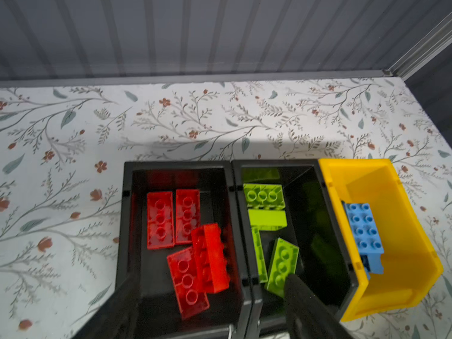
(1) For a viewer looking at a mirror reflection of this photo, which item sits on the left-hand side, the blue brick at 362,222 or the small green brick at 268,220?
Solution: the blue brick
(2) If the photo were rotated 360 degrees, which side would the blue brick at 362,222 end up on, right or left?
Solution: right
